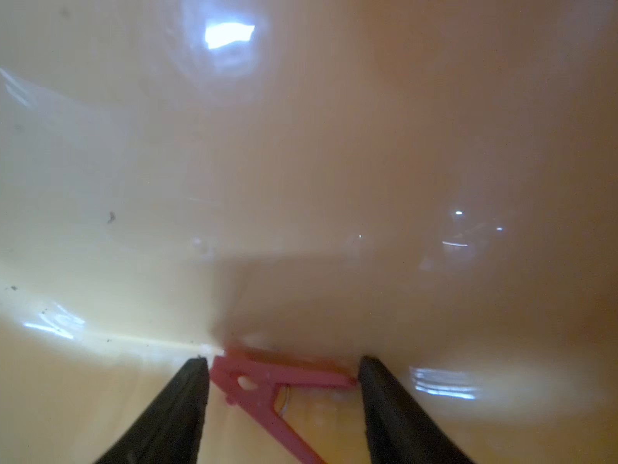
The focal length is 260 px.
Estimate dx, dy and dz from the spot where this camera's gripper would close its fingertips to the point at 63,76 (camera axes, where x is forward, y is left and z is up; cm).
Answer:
(-4.5, 4.4, 8.1)

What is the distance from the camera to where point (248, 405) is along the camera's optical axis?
3.82 inches

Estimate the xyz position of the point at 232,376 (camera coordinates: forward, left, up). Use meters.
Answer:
(0.102, 0.031, -0.054)

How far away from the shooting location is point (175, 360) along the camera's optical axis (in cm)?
10.5

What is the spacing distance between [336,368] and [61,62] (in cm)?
11.6

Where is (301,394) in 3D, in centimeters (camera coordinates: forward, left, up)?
(10.2, 0.3, -5.9)

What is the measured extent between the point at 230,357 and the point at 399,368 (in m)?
0.065

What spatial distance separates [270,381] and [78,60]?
4.21 inches

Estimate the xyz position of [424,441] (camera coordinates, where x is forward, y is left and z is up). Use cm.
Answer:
(6.4, -2.6, -4.5)

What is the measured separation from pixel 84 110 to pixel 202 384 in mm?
81

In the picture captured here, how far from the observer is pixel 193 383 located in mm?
78

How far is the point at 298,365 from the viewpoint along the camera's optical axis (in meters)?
0.103

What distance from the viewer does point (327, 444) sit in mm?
94

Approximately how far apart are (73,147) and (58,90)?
0.013 metres

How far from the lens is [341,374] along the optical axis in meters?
0.102

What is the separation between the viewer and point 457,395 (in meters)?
0.098

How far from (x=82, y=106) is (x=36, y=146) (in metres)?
0.020

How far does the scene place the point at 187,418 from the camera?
0.071m

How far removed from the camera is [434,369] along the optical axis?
0.098 metres
